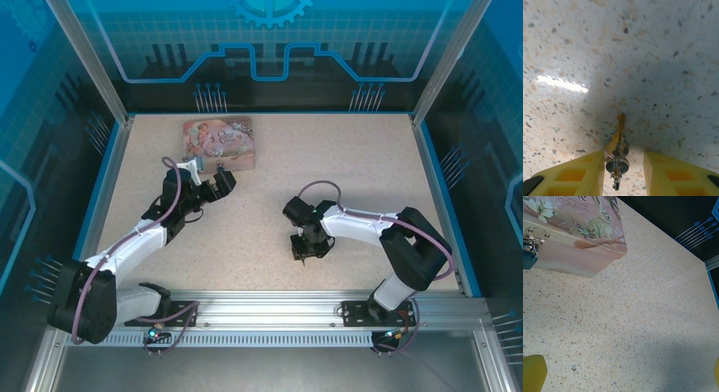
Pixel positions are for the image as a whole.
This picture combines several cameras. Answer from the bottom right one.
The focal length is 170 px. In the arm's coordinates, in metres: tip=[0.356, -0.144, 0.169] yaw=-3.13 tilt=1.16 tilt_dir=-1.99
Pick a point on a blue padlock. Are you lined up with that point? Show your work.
Blue padlock: at (523, 256)
Spot straight below the gripper: (534, 379)
Gap right in the image ≈ -0.057 m
Gap up in the image ≈ 0.122 m
Image right, in the arm's axes = (cos(yaw), sin(yaw)) = (cos(-3.13), sin(-3.13)) = (-1.000, -0.012)
Image up, in the arm's axes = (-sin(yaw), cos(yaw)) = (0.012, -1.000)
Move = gap right · image right + gap up · image up = -0.057 · (-1.000, -0.012) + 0.122 · (0.012, -1.000) = (0.058, -0.121) m
Goal = tip + move = (0.356, -0.144) + (0.058, -0.121) = (0.414, -0.265) m
Length of the move = √(0.058² + (-0.121)²) = 0.134 m
Lined up (within 0.02 m)? 0.134 ≥ 0.02, so no
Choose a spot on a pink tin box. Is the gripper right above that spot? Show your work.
Pink tin box: at (569, 249)
Spot straight below the gripper: (534, 379)
Gap right in the image ≈ -0.017 m (measured parallel to the ground, though from here the point appears right of the landing spot)
Gap up in the image ≈ 0.141 m
Image right, in the arm's axes = (cos(yaw), sin(yaw)) = (cos(-3.13), sin(-3.13)) = (-1.000, -0.012)
Image up, in the arm's axes = (-sin(yaw), cos(yaw)) = (0.012, -1.000)
Move = gap right · image right + gap up · image up = -0.017 · (-1.000, -0.012) + 0.141 · (0.012, -1.000) = (0.019, -0.141) m
Goal = tip + move = (0.356, -0.144) + (0.019, -0.141) = (0.375, -0.285) m
Length of the move = √(0.019² + (-0.141)²) = 0.142 m
Lined up (within 0.02 m)? 0.142 ≥ 0.02, so no
